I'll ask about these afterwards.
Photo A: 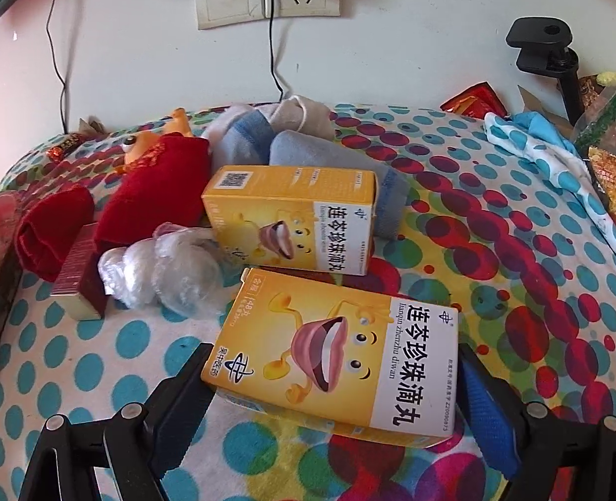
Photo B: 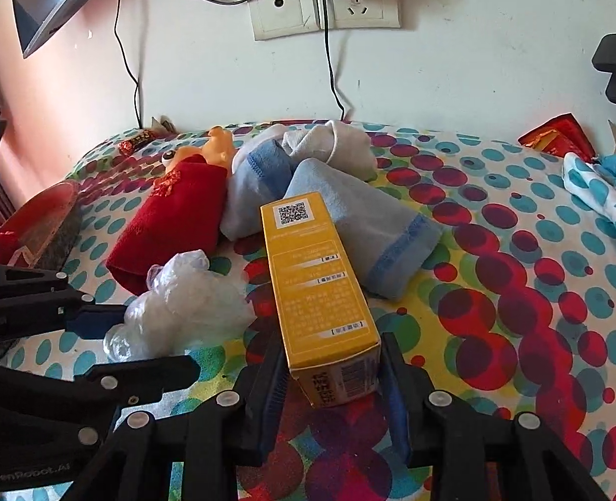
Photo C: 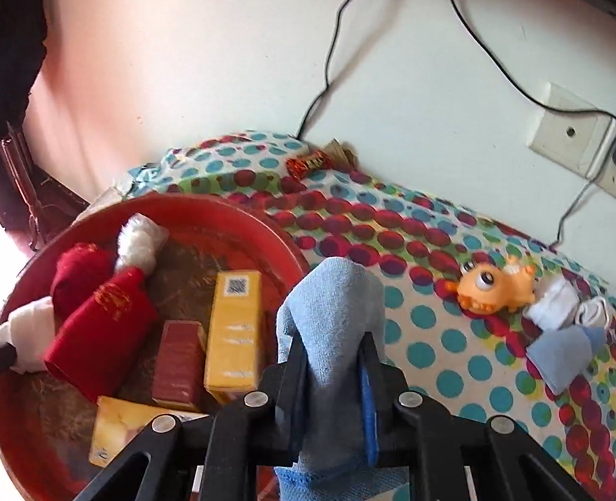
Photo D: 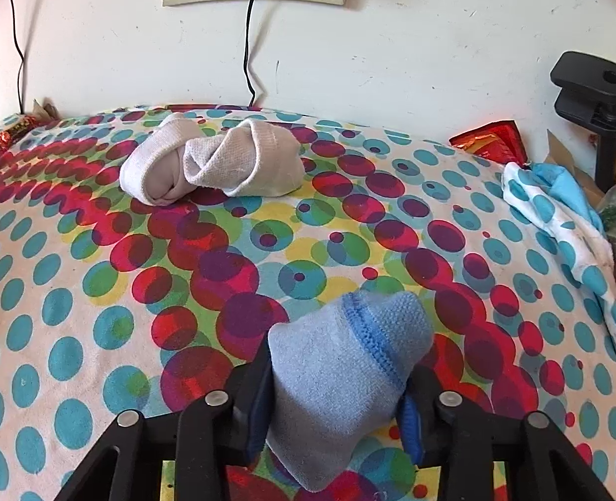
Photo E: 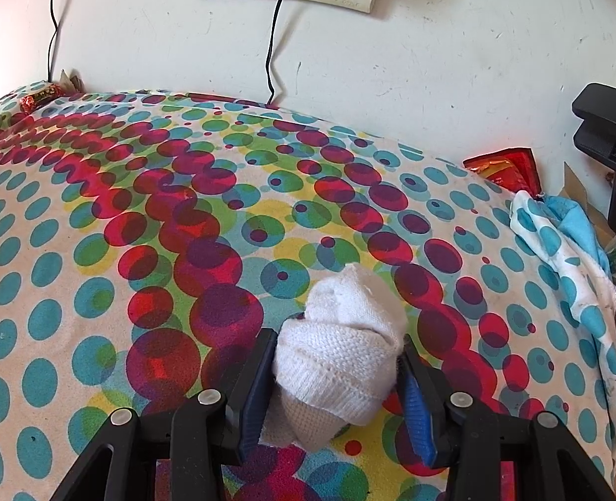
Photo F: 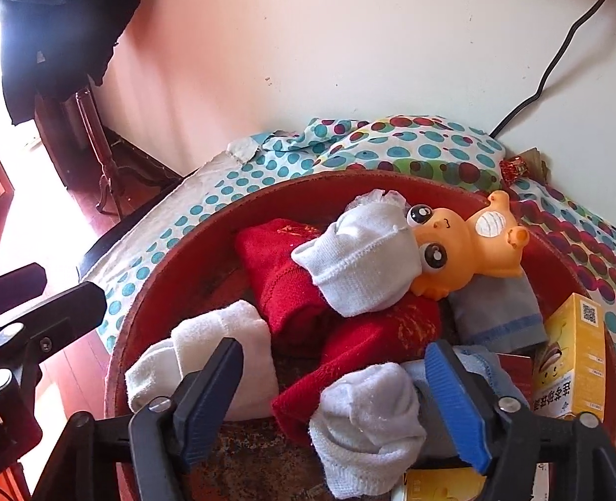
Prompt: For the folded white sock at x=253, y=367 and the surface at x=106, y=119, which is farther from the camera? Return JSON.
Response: {"value": "surface at x=106, y=119"}

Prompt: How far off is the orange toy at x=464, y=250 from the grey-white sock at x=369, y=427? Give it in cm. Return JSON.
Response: {"value_cm": 10.4}

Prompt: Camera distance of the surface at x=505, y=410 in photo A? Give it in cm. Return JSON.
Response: {"value_cm": 6.2}

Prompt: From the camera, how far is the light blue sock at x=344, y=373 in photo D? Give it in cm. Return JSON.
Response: {"value_cm": 7.9}

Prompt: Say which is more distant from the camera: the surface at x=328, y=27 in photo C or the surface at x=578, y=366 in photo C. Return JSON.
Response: {"value": "surface at x=328, y=27 in photo C"}

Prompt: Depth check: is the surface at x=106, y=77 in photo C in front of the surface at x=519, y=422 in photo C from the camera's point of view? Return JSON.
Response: {"value": false}

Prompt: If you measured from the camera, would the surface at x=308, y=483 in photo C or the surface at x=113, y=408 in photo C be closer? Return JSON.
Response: {"value": "surface at x=308, y=483 in photo C"}

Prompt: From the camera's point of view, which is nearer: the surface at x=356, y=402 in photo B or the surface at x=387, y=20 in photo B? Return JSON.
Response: {"value": "surface at x=356, y=402 in photo B"}

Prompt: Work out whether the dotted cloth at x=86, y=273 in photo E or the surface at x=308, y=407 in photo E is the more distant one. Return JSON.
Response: {"value": "dotted cloth at x=86, y=273 in photo E"}

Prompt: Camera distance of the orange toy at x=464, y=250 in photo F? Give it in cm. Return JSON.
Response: {"value_cm": 14.7}

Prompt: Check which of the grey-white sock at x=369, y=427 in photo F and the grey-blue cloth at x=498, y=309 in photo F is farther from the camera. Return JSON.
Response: {"value": "grey-blue cloth"}

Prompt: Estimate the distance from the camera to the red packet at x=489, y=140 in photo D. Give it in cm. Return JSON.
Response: {"value_cm": 25.0}

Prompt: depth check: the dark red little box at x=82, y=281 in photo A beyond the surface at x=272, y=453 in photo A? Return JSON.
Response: {"value": true}

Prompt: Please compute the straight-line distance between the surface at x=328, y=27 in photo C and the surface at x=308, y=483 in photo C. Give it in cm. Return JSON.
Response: {"value_cm": 40.9}

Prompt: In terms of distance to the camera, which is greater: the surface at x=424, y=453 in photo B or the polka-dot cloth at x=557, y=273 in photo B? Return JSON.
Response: {"value": "polka-dot cloth at x=557, y=273 in photo B"}

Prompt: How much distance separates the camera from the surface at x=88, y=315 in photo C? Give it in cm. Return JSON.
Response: {"value_cm": 17.1}

